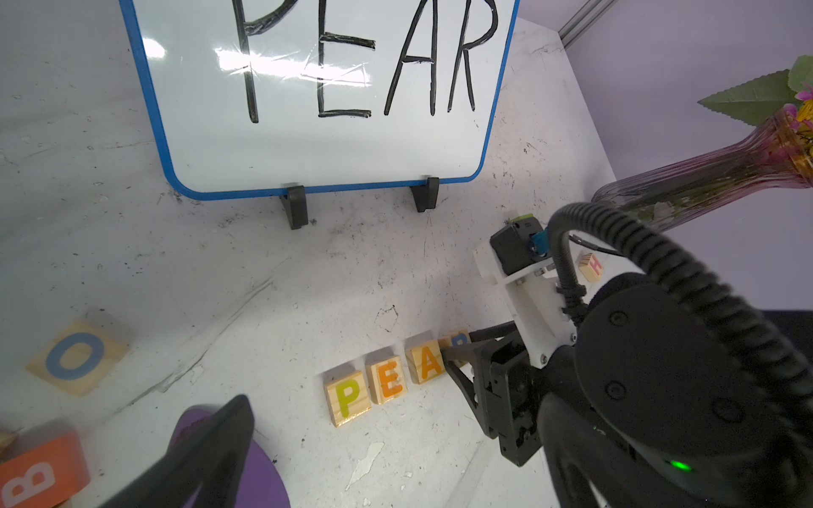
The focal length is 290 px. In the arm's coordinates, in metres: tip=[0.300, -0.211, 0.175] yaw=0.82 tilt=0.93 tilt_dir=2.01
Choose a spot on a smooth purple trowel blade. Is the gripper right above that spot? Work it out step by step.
Smooth purple trowel blade: pixel (261, 491)
Going straight down, the gripper lands at: (312, 386)
Offset right in the picture ≈ -0.030 m
Offset up in the picture ≈ -0.053 m
Picture right, in the arm's axes = (cos(yaw), sin(yaw)) = (cos(0.82), sin(0.82)) = (0.682, 0.731)
Picture up, in the arm's axes = (-sin(yaw), cos(yaw)) = (-0.731, 0.682)
Move = offset right * picture right + offset up * picture up = -0.030 * (0.682, 0.731) + (-0.053) * (-0.731, 0.682) = (0.018, -0.058) m
Target = tip + move = (0.300, -0.211) + (0.018, -0.058) = (0.318, -0.269) m
Length of the move = sqrt(0.018^2 + (-0.058)^2) = 0.061 m
Lined up (within 0.02 m)? 0.061 >= 0.02, so no
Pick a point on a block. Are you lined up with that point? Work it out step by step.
Block: pixel (348, 396)
Going straight down, the gripper lands at: (312, 386)
Offset right in the picture ≈ 0.026 m
Offset up in the picture ≈ -0.006 m
Picture right, in the arm's axes = (cos(yaw), sin(yaw)) = (cos(0.82), sin(0.82)) = (0.682, 0.731)
Picture up, in the arm's axes = (-sin(yaw), cos(yaw)) = (-0.731, 0.682)
Move = offset right * picture right + offset up * picture up = 0.026 * (0.682, 0.731) + (-0.006) * (-0.731, 0.682) = (0.022, 0.015) m
Target = tip + move = (0.300, -0.211) + (0.022, 0.015) = (0.322, -0.196) m
Length of the move = sqrt(0.022^2 + 0.015^2) = 0.027 m
Lined up (within 0.02 m)? 0.027 >= 0.02, so no
